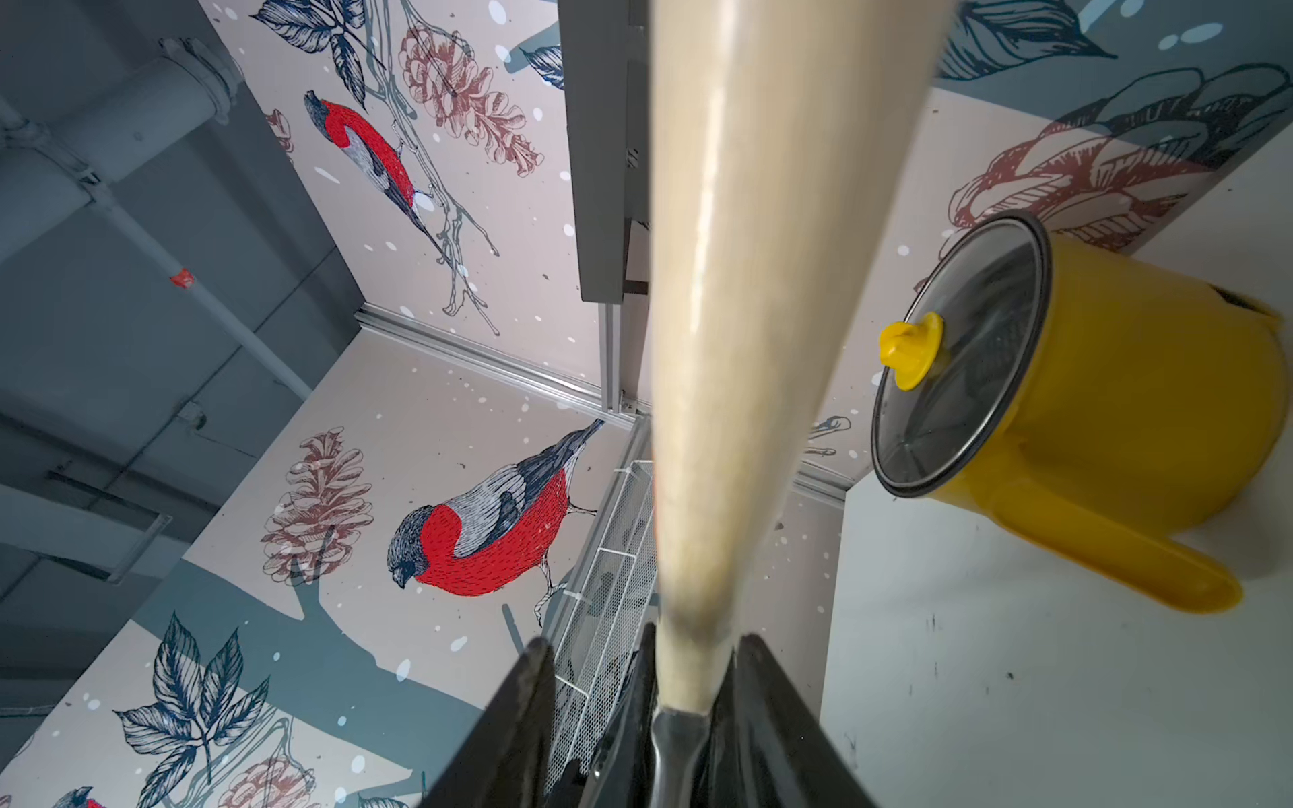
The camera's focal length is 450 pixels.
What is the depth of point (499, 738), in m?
0.07
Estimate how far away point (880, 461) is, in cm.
33.7
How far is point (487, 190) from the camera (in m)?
0.57
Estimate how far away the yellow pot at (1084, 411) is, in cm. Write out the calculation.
Physical size ≈ 15.1 cm
Opposite edges: (1032, 542), (1139, 262)
Apparent size = sqrt((1139 - 1032)^2 + (542 - 262)^2) = 300 px
Depth = focal length * physical size / apparent size = 450 * 15.1 / 300 = 22.6 cm
